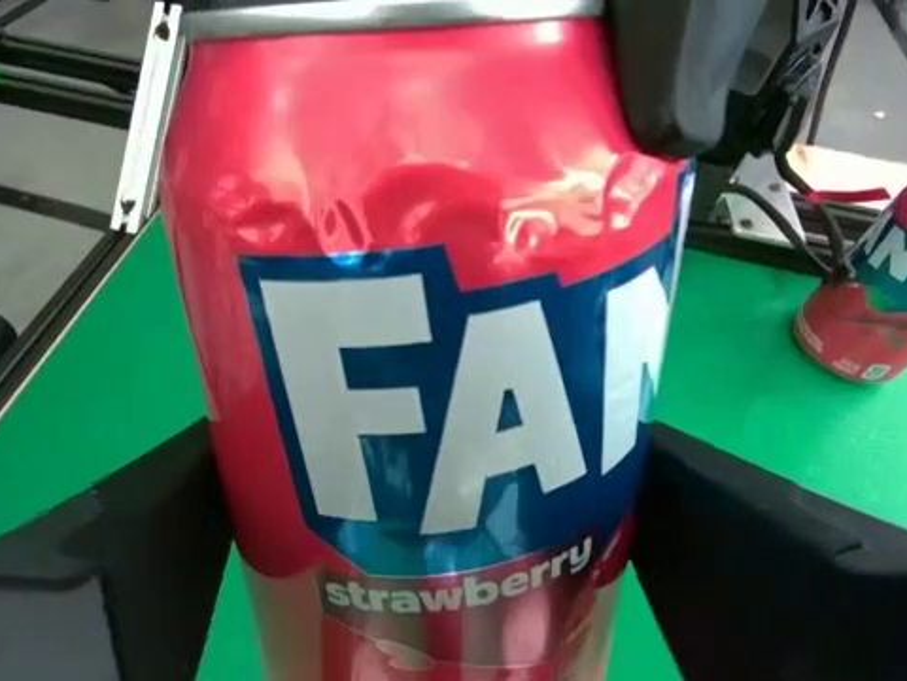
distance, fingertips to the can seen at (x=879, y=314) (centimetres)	34.3
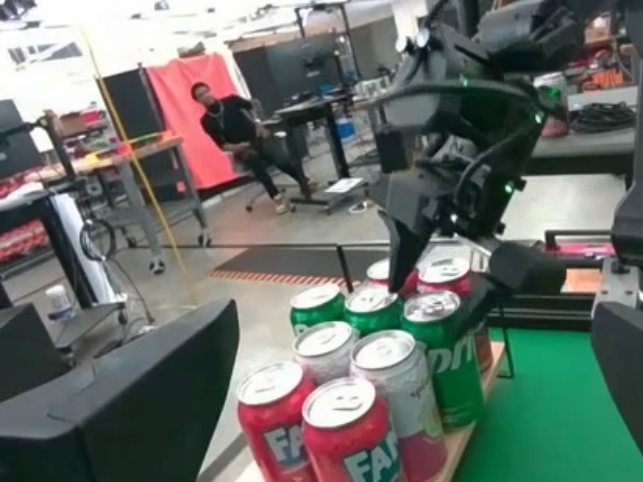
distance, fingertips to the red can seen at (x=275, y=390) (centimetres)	31.3
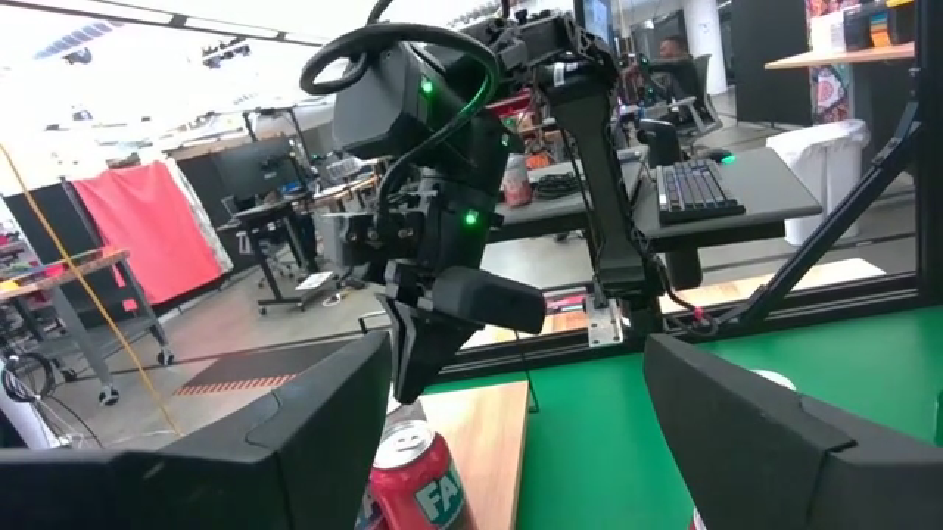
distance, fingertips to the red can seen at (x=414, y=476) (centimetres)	27.2
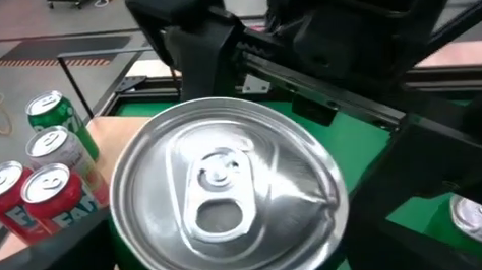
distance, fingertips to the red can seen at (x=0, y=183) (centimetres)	34.9
